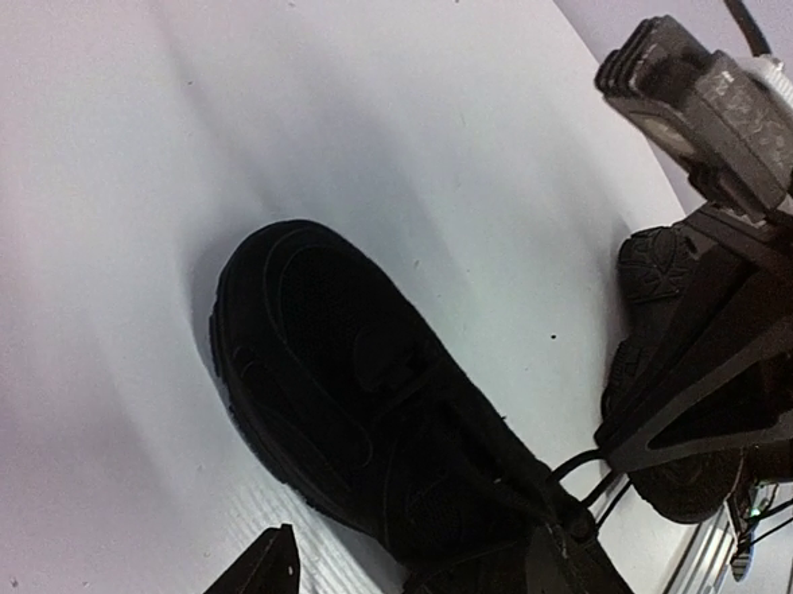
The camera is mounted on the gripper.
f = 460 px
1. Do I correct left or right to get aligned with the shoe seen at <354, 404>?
left
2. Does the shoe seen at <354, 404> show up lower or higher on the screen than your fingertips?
higher
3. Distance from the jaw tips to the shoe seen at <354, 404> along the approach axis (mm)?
about 71 millimetres
